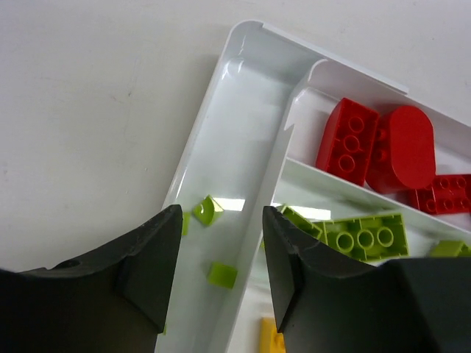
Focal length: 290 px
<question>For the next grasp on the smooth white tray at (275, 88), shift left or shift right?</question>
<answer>I'm going with right.</answer>
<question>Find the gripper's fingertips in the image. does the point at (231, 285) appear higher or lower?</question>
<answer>In the image, the point at (231, 285) appears lower than the gripper's fingertips.</answer>
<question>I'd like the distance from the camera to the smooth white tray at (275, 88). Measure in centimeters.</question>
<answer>23.0 centimeters or so.</answer>
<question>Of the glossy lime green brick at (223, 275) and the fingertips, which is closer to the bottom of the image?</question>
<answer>The glossy lime green brick at (223, 275) is nearer the bottom of the image than the fingertips.</answer>
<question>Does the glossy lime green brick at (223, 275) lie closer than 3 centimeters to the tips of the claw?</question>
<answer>No.</answer>
